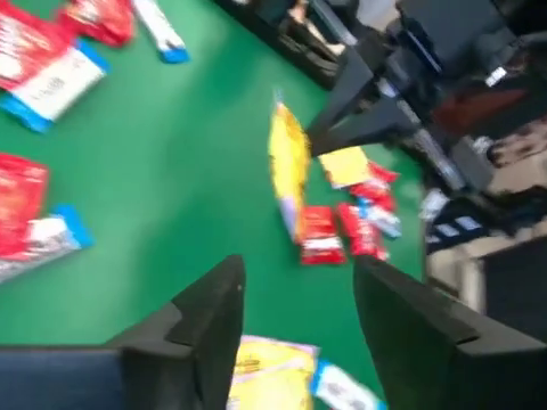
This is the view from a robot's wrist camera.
Prompt: In tool terms, how much left/right and up/down until the tool tip points at the yellow packet at <268, 370>?
Response: 0.5 inches left; 7.4 inches down

Prompt: Along the line the hand is pointing, how far ahead of the fingertips does the yellow packet at <268, 370> lie?
Response: approx. 6.2 inches

